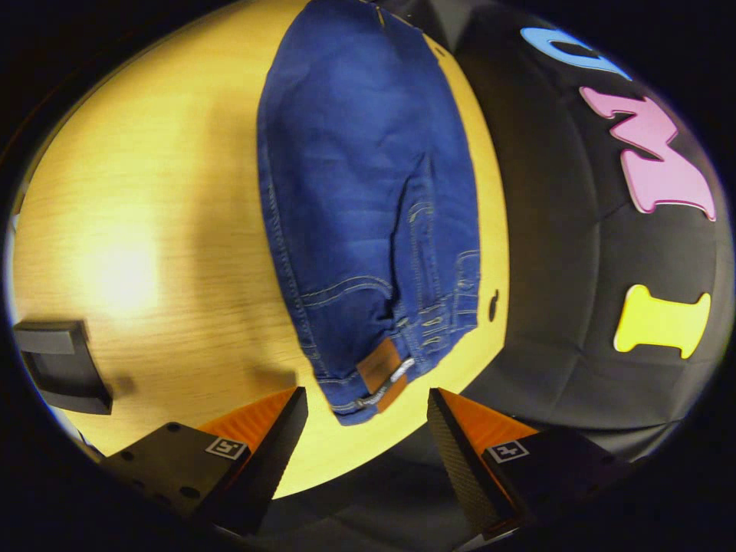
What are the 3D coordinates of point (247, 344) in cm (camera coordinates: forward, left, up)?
(12.9, 7.2, -4.6)

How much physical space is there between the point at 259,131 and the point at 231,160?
0.098 ft

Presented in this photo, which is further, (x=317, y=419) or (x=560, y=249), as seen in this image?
(x=560, y=249)

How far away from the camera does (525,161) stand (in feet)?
1.336

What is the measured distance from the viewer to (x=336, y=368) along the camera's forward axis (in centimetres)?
16.1

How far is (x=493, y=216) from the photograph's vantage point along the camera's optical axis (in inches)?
16.60

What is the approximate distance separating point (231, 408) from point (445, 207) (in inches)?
11.96

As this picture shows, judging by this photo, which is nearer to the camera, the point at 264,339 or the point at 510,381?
the point at 264,339

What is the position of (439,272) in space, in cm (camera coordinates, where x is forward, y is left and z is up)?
(24.9, -7.5, 0.4)

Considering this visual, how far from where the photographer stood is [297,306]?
0.148 metres

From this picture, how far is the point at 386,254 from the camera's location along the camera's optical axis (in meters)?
0.193

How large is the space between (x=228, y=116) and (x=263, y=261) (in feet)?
0.374

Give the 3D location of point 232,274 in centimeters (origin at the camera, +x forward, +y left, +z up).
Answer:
(12.3, 7.6, 0.1)

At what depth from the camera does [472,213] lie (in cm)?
33.7

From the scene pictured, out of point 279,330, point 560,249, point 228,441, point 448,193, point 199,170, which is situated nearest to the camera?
point 228,441

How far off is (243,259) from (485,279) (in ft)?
1.269

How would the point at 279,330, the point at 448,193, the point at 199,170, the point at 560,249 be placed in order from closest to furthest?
the point at 199,170, the point at 279,330, the point at 448,193, the point at 560,249

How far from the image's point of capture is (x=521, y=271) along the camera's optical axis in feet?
1.600

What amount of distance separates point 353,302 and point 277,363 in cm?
7.0

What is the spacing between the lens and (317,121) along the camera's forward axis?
143 millimetres

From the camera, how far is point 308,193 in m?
0.146

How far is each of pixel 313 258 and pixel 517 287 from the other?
0.525 metres
